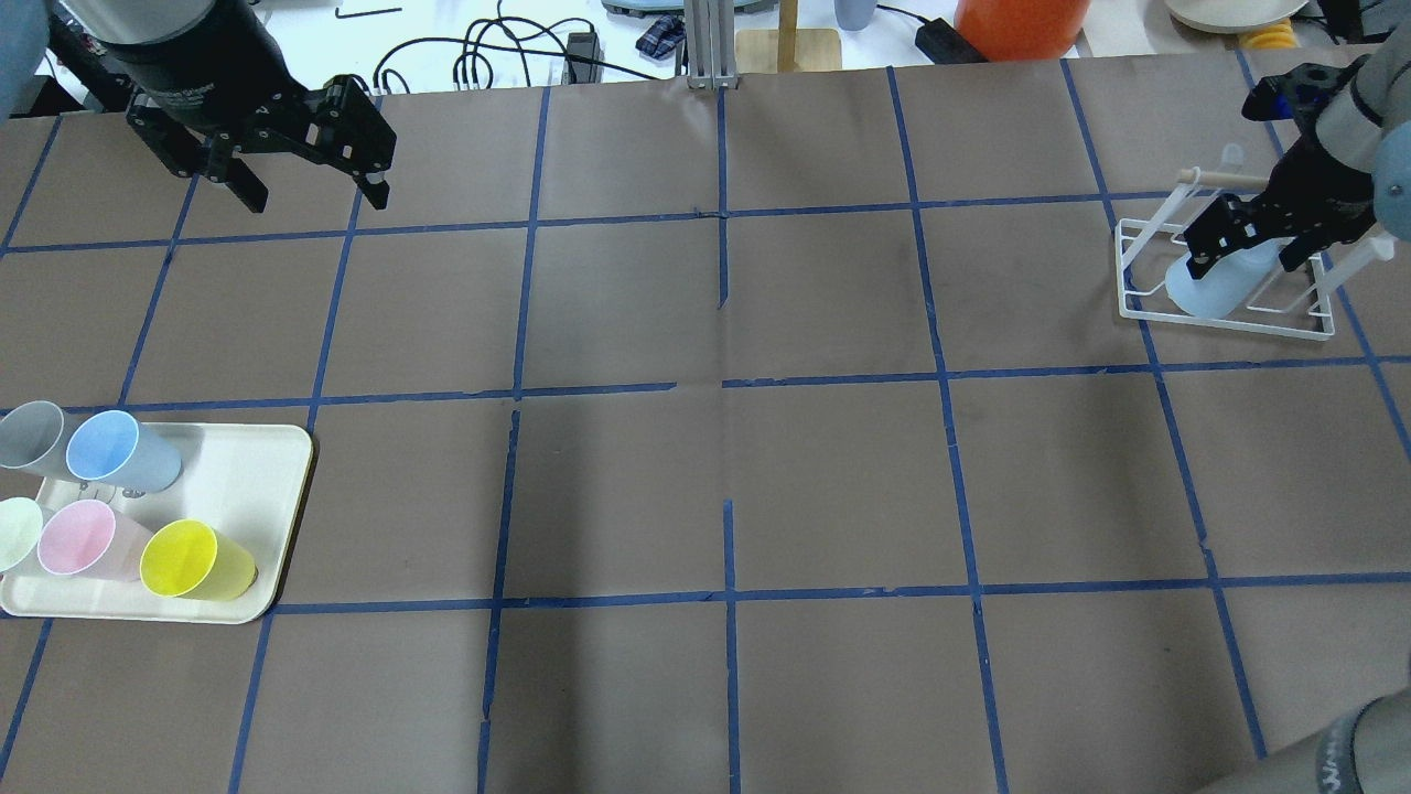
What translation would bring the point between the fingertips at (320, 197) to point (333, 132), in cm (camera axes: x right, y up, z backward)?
3.8, 2.7, 5.9
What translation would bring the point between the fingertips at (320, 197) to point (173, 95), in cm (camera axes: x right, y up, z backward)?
-0.9, 2.0, 14.0
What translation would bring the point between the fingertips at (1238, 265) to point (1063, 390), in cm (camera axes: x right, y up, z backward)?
-12.0, -12.2, -10.9
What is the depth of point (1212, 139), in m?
0.984
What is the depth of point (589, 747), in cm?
73.9
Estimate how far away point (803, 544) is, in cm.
80.4
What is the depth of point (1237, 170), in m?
0.759
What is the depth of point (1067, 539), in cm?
79.4
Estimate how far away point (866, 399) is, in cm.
86.5
